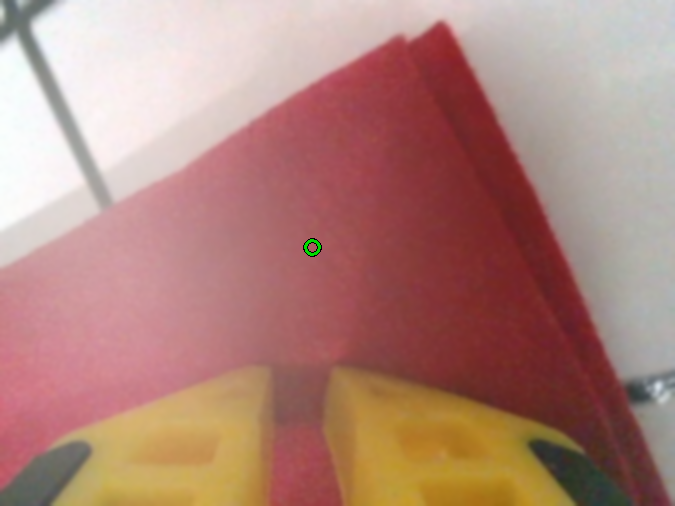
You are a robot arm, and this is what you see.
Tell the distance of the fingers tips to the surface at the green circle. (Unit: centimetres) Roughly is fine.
About 3 centimeters
